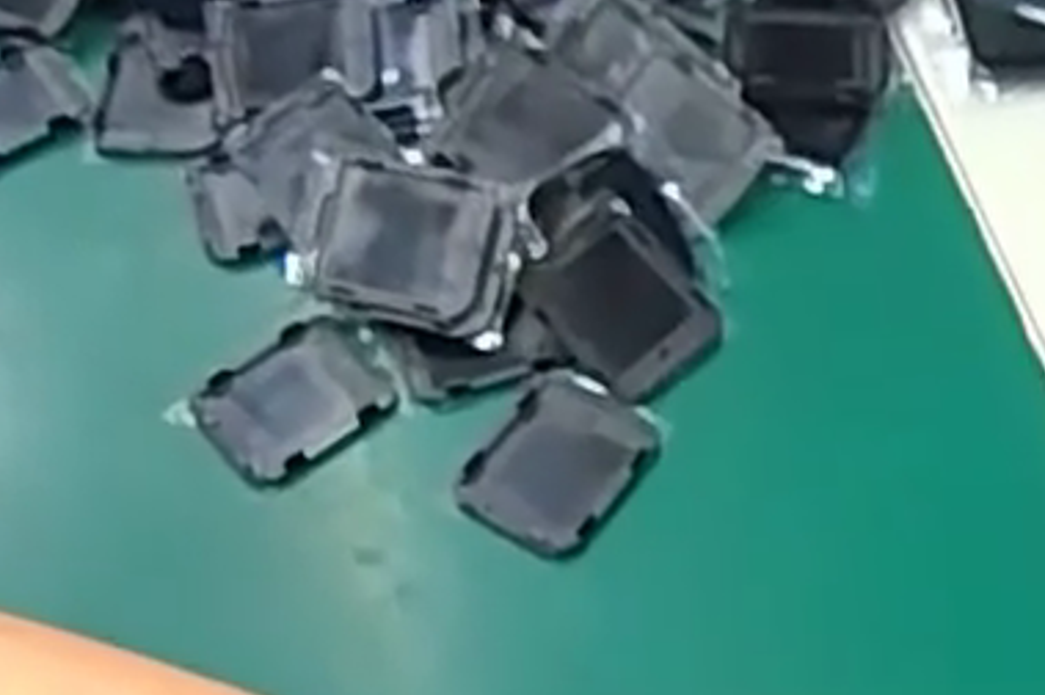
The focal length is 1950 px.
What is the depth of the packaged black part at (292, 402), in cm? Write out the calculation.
Opposite edges: (214, 450), (377, 346)
Real span ≈ 4.3 cm
Span in pixels = √((377 - 214)² + (450 - 346)²) = 193 px
Depth = focal length × real span / span in pixels = 1950 × 4.3 / 193 = 43.4 cm
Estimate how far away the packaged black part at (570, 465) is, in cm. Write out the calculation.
Opposite edges: (613, 395), (502, 538)
Real span ≈ 3.9 cm
Span in pixels = √((613 - 502)² + (538 - 395)²) = 181 px
Depth = focal length × real span / span in pixels = 1950 × 3.9 / 181 = 42.0 cm
